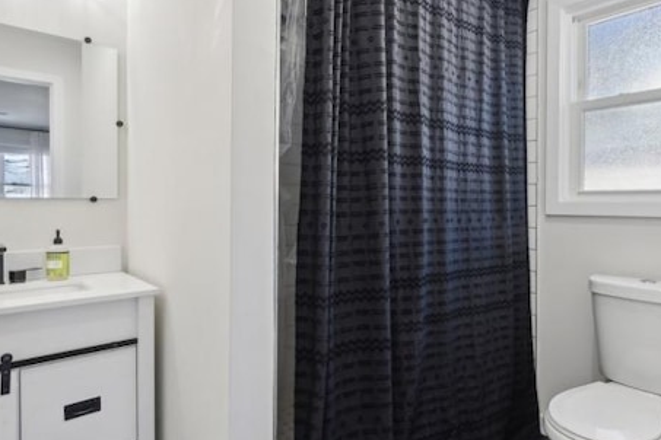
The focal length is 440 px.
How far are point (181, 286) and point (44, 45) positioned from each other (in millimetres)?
1049

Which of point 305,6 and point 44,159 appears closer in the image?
point 305,6

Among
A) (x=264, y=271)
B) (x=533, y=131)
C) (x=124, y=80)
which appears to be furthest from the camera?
(x=533, y=131)

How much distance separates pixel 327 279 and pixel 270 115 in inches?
19.6

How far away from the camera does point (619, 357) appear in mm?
1654

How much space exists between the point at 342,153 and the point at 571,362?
4.99ft

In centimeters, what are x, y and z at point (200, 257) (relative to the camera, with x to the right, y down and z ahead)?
(-34, 10, 120)

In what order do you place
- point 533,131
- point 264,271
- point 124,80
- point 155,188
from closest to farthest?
point 264,271 → point 155,188 → point 124,80 → point 533,131

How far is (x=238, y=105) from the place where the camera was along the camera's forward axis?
1044 millimetres

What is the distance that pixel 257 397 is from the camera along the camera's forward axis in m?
1.11

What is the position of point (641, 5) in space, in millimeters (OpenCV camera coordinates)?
(1355, -938, 1785)

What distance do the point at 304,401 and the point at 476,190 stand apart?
1.09 metres

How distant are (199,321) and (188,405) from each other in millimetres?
258

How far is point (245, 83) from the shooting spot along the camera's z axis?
3.45 ft

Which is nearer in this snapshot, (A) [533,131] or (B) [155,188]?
(B) [155,188]

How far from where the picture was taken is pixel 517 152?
6.74ft

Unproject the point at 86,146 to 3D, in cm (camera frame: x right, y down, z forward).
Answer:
(-90, -28, 172)

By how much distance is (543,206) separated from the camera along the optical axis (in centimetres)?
208

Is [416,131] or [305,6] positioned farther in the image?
[416,131]

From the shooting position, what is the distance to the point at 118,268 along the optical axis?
1784 mm

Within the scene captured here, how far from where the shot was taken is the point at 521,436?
2.00 meters

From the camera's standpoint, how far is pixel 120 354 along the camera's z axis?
135cm

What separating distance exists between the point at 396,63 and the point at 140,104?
929 millimetres
